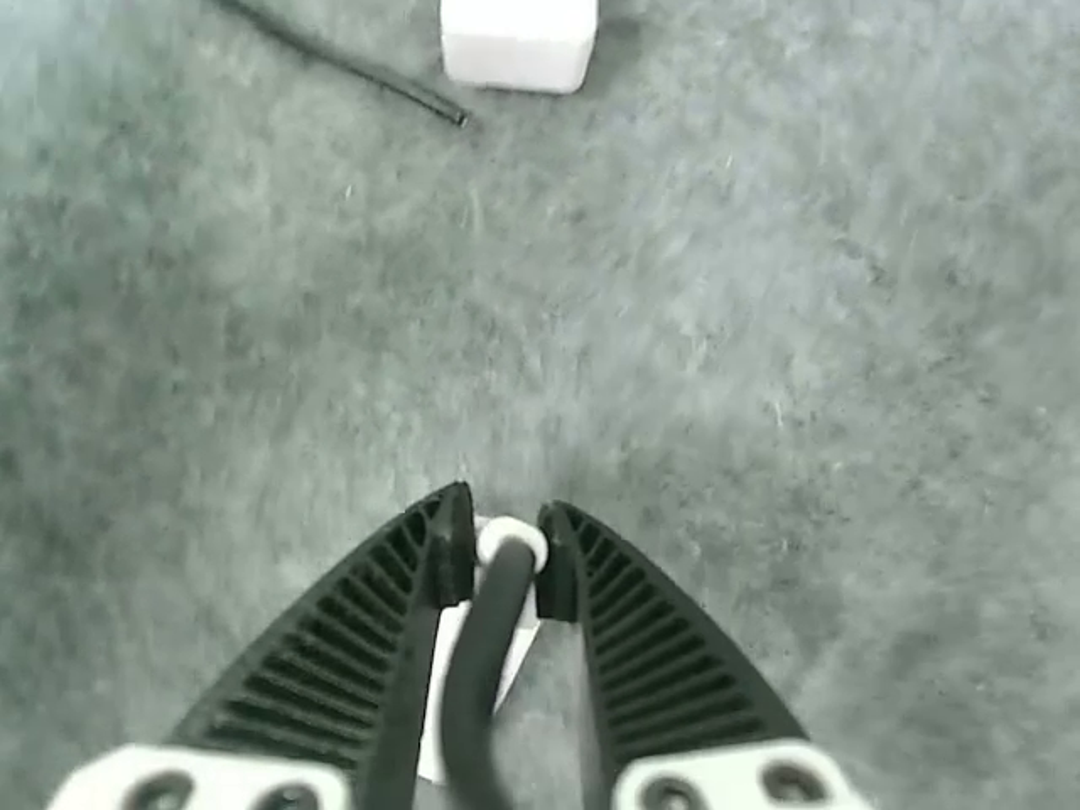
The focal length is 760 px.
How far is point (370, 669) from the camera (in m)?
0.090
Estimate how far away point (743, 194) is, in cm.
15.3
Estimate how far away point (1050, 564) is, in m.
0.161
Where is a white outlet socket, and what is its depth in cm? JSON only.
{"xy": [515, 41], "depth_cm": 14.5}
